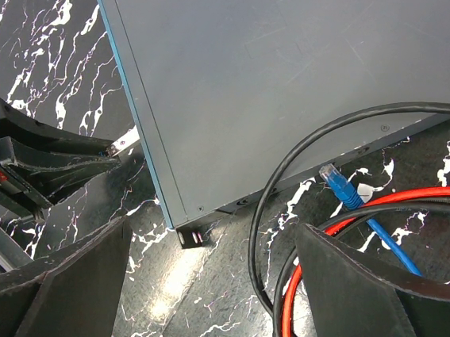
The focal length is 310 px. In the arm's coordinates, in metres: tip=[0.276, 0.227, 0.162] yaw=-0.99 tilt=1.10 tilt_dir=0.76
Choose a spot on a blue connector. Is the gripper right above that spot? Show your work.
Blue connector: pixel (343, 189)
Spot straight below the gripper: (267, 241)
Offset right in the image: about 0.066 m
Offset up in the image: about 0.037 m
Image right, in the arm's axes = (cos(yaw), sin(yaw)) = (cos(-0.99), sin(-0.99)) = (0.549, -0.836)
Image up, in the arm's axes = (-sin(yaw), cos(yaw)) = (0.836, 0.549)
Move = offset right * image right + offset up * image up = 0.066 * (0.549, -0.836) + 0.037 * (0.836, 0.549) = (0.067, -0.035) m
New position = tip + move = (0.276, 0.227) + (0.067, -0.035) = (0.343, 0.192) m
Distance to move = sqrt(0.067^2 + (-0.035)^2) = 0.076 m
Lined up (within 0.02 m)? 0.076 >= 0.02, so no
